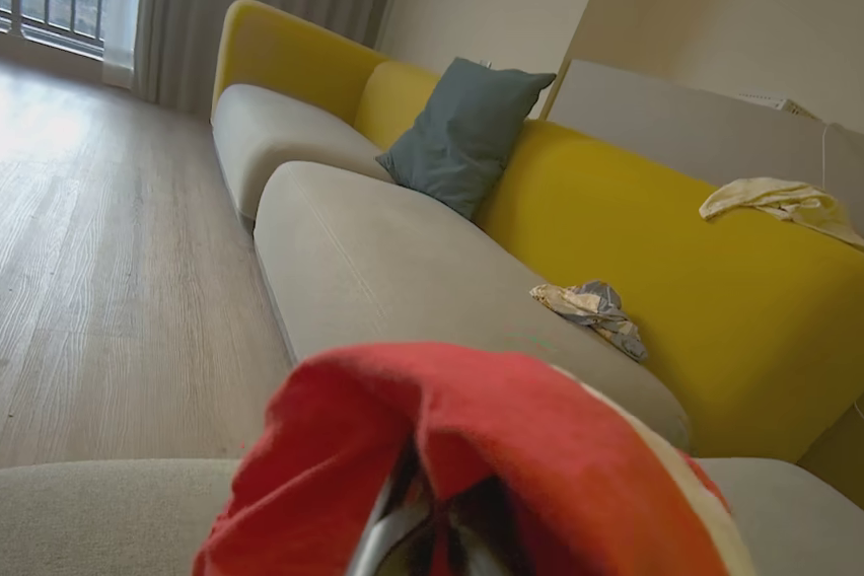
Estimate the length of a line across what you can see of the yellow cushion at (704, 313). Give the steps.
Real span ≈ 92.8 cm
Edge pixels: (487, 199), (858, 394)
Span in the image = √((858 - 487)² + (394 - 199)²) = 419 px
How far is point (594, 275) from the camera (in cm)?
105.8
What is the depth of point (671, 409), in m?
0.78
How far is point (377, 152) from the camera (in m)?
1.72
